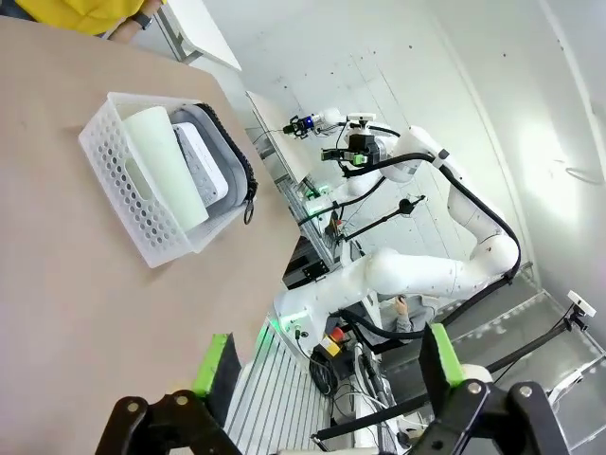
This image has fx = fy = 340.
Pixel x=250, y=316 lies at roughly 0.569 m from the camera.
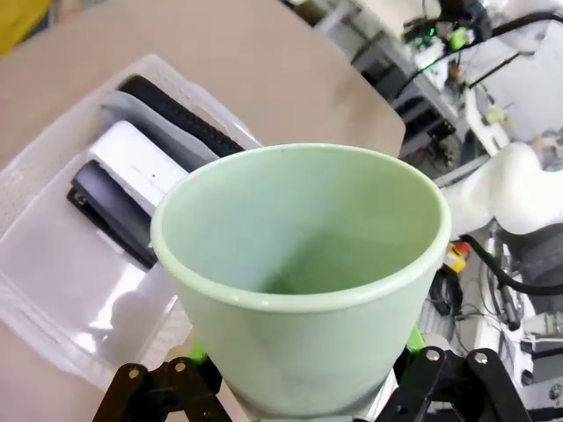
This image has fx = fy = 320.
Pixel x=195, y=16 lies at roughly 0.484 m from the camera.
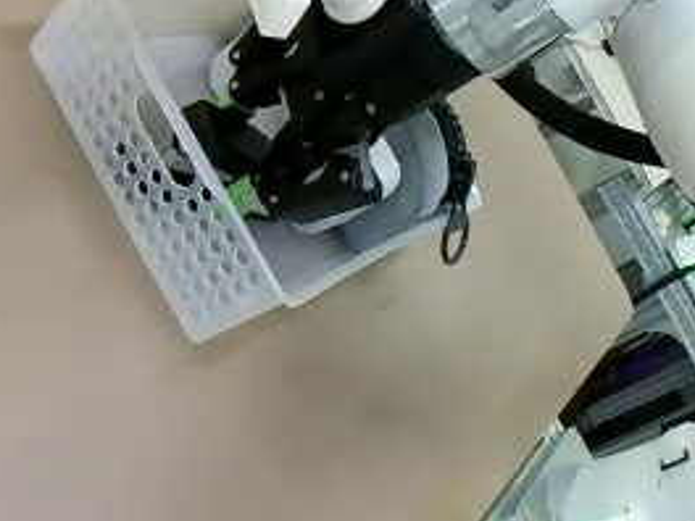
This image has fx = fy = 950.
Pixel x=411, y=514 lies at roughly 0.591 m from the camera.
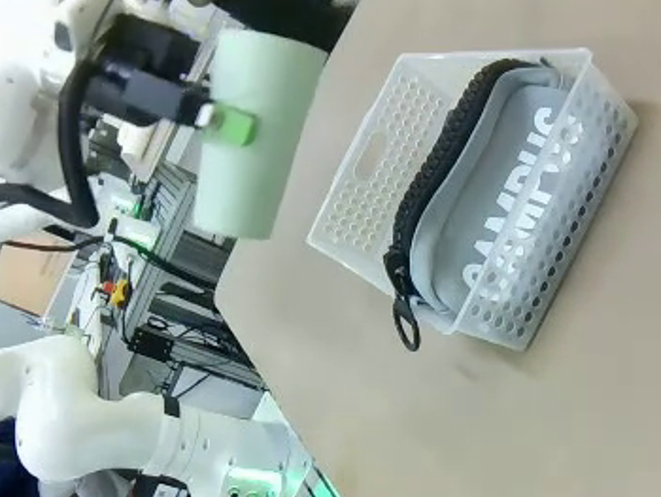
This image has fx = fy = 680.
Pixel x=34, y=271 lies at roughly 3.110 m from the camera.
